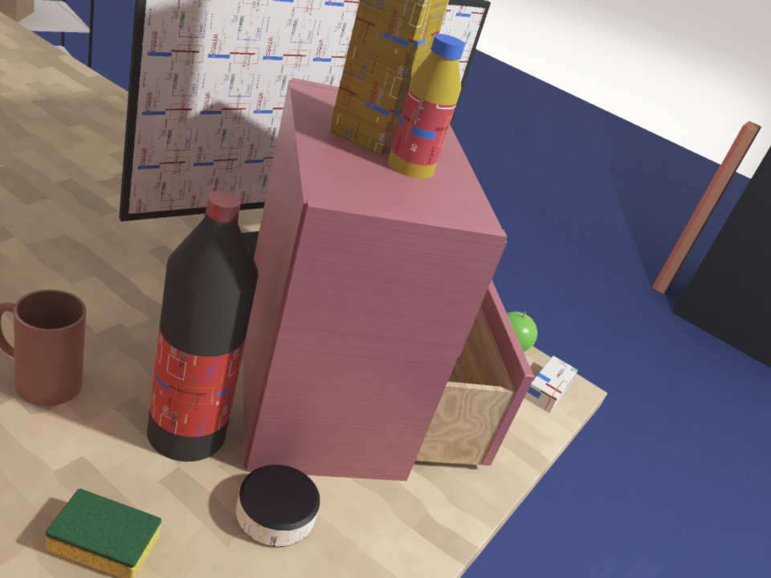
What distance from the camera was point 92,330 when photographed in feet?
3.19

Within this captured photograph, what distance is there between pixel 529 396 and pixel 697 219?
2211 mm

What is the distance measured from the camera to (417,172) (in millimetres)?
763

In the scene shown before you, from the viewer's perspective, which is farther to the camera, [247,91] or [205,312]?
[247,91]

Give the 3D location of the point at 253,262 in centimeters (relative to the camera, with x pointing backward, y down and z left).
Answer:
(-75.0, -2.6, 13.0)

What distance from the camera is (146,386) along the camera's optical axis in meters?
0.92

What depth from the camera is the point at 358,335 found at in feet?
2.49

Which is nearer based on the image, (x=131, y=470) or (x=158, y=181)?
(x=131, y=470)

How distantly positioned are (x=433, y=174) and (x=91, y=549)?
0.48 meters

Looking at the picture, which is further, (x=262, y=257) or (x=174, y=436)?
(x=262, y=257)

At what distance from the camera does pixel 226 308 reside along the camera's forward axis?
73.0cm

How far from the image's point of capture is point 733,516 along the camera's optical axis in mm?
2195

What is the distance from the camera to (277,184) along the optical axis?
2.873 feet

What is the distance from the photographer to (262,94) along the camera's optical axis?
98.7 centimetres

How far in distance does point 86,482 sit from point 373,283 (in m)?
0.37

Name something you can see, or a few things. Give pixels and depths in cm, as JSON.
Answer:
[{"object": "mug", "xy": [46, 350], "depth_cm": 80.9}, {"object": "sponge", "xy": [103, 534], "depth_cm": 71.5}]

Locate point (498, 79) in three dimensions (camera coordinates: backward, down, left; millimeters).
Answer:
(-5016, -1374, -741)

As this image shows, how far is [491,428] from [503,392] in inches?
2.31
